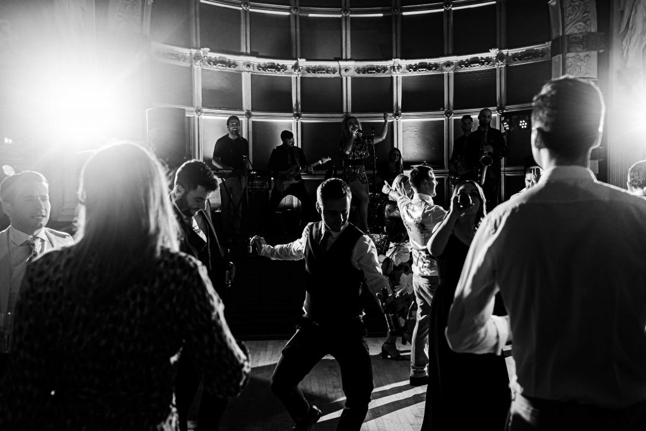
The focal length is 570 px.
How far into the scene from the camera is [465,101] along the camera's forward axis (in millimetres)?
10281

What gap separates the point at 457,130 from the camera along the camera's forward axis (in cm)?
1027

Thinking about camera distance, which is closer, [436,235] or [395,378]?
[436,235]

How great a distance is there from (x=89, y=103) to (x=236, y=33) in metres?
3.69

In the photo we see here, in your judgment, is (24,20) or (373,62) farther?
(373,62)

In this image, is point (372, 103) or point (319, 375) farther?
point (372, 103)

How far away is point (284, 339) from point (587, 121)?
5.32 m

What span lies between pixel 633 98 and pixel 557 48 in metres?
1.59

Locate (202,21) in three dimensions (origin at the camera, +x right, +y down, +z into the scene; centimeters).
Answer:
(-206, -333, 970)

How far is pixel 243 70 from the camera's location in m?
9.98

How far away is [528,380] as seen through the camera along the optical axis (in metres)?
1.41

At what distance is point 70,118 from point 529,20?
7.56 metres

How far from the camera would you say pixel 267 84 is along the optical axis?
1026cm

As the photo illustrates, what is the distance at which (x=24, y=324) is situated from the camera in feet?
4.20

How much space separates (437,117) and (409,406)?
7.14 metres

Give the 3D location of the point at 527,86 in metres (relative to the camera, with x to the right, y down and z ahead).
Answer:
(3.53, -2.22, 9.76)

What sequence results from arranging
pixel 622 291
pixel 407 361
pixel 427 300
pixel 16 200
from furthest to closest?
pixel 407 361 > pixel 427 300 > pixel 16 200 > pixel 622 291

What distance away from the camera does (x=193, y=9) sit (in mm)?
9477

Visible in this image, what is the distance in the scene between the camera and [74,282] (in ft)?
4.16

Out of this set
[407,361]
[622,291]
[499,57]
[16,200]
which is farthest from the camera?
[499,57]

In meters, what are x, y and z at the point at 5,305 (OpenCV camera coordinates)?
(-1.48, 0.42, 2.64)

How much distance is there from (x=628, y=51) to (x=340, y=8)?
4885mm

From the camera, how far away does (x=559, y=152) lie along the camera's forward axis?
1430 millimetres
